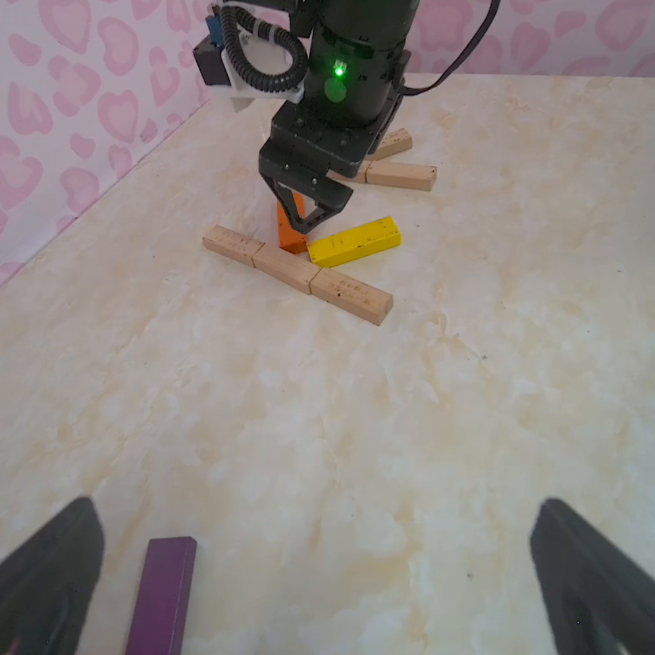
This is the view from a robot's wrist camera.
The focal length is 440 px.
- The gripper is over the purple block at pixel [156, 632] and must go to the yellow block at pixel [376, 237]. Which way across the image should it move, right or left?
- right
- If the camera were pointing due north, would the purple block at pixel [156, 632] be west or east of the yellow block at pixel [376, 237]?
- west
